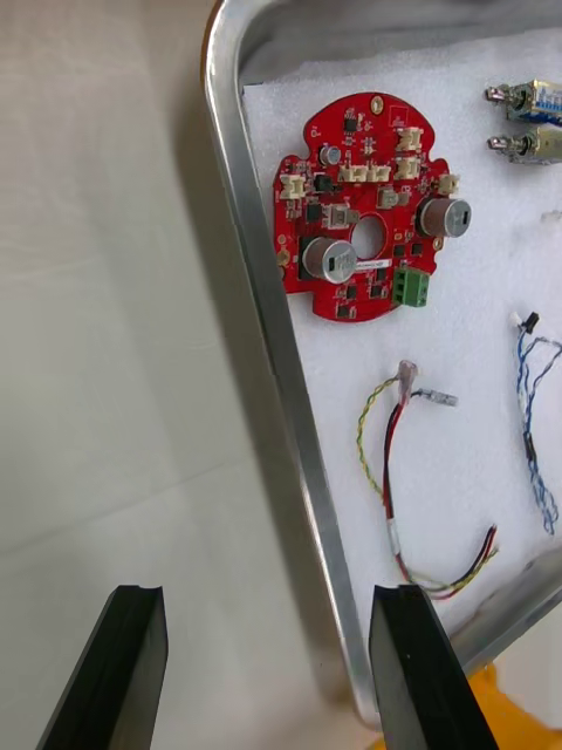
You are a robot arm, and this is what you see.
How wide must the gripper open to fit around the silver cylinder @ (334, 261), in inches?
0.6 inches.
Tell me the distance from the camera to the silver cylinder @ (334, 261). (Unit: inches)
6.9 inches.
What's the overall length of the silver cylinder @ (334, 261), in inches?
0.9 inches.
